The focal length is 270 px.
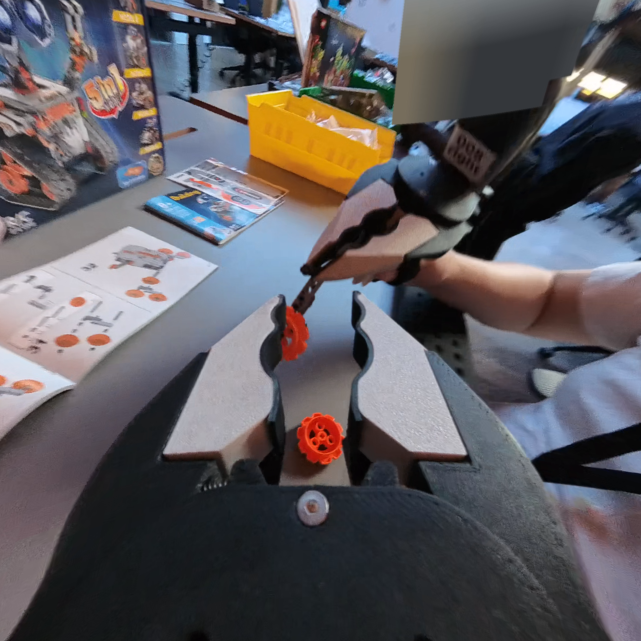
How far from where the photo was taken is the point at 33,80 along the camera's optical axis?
0.811 feet

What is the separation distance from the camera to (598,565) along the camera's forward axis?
179mm

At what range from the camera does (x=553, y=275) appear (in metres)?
0.366

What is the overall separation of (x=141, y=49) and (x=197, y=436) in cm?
48.6

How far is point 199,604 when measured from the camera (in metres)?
0.040

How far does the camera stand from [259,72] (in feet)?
14.701

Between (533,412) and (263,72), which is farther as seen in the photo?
(263,72)

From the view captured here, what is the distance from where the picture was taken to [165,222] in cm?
36.6

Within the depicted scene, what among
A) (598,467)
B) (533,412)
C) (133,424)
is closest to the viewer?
(133,424)

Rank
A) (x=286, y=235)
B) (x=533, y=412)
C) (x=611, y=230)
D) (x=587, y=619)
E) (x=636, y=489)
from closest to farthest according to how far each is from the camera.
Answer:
(x=587, y=619) < (x=636, y=489) < (x=533, y=412) < (x=286, y=235) < (x=611, y=230)

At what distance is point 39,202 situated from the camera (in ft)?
0.953

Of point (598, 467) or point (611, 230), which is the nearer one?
point (598, 467)

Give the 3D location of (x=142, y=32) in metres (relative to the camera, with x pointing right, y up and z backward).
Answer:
(-0.214, 0.347, -0.324)

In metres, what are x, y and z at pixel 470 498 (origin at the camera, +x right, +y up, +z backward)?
(0.031, -0.036, -0.055)

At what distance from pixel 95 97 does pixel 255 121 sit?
30.8 centimetres

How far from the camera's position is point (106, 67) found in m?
0.299

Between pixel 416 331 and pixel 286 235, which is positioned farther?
pixel 286 235

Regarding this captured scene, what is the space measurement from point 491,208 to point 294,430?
124.3 cm

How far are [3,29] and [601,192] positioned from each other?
684.4cm

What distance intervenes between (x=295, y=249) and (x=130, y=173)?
0.837ft

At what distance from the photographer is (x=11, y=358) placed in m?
0.203

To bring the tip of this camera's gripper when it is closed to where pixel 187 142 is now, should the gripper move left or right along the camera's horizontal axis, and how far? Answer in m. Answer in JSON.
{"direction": "left", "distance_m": 0.271}

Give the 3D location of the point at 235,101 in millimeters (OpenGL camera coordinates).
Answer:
(-273, 701, -861)

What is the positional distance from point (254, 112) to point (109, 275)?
44.6 cm

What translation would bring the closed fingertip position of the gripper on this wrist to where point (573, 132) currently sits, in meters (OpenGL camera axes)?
(0.912, 0.663, -0.817)

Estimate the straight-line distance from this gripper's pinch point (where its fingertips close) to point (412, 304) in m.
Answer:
0.235

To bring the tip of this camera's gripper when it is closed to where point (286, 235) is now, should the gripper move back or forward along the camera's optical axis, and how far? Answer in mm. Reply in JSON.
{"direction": "forward", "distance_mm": 270}
